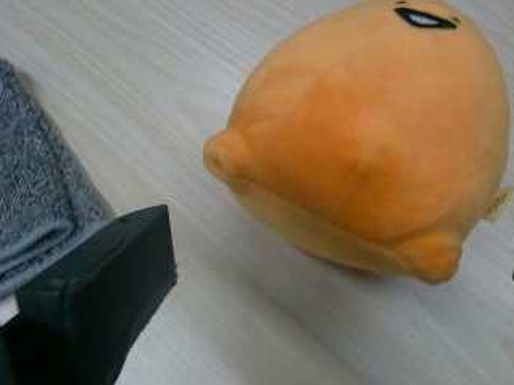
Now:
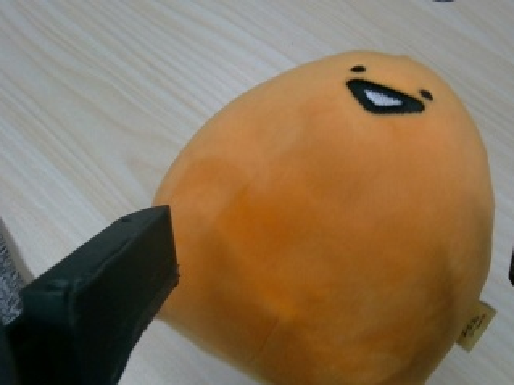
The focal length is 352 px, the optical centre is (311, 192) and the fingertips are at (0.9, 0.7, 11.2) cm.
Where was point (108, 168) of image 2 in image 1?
[164, 110]
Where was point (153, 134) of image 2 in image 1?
[202, 84]
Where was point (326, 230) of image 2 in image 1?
[390, 100]
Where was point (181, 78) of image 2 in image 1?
[224, 41]
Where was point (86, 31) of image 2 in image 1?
[137, 0]
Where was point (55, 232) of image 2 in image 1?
[120, 161]
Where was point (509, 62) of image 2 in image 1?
[506, 37]
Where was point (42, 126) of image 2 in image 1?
[103, 75]
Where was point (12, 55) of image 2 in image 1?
[72, 17]
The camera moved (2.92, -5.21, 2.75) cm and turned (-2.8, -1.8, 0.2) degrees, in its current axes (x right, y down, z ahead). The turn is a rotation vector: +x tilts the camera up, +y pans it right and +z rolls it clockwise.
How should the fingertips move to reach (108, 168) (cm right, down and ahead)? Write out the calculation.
In image 1: (164, 110)
Lens distortion: small
Without the rotation = (164, 110) rotated by (2.8, 1.8, -0.2) degrees = (175, 93)
Shift in y = 93 - 168 = -75 px
Pixels from centre = 93 - 192 = -99 px
Depth = (focal length × move down - pixels from centre × move ahead) / shift = (352 × (-5.21) - (-99) × 2.75) / (-75) = (-1833.92 - (-272.25)) / (-75) = -1561.67 / (-75) = 20.8 cm
Right of the camera = (x - centre x) × depth / focal length = (108 - 311) × 20.8 / 352 = -12.0 cm
Down from the camera = (y - centre y) × depth / focal length = (168 - 192) × 20.8 / 352 = -1.4 cm
From the fingertips = (right, down, depth) - fingertips = (-12.0, -1.4, 20.8) - (0.9, 0.7, 11.2) = (-12.9, -2.1, 9.6) cm
Between the fingers? no
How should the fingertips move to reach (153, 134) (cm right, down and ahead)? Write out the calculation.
In image 1: (202, 84)
Lens distortion: small
Without the rotation = (202, 84) rotated by (2.8, 1.8, -0.2) degrees = (212, 66)
Shift in y = 66 - 134 = -68 px
Pixels from centre = 66 - 192 = -126 px
Depth = (focal length × move down - pixels from centre × move ahead) / shift = (352 × (-5.21) - (-126) × 2.75) / (-68) = (-1833.92 - (-346.5)) / (-68) = -1487.42 / (-68) = 21.9 cm
Right of the camera ≈ -9.9 cm
Down from the camera ≈ -3.7 cm
From the fingertips = (right, down, depth) - fingertips = (-9.9, -3.7, 21.9) - (0.9, 0.7, 11.2) = (-10.8, -4.4, 10.7) cm
Between the fingers? no
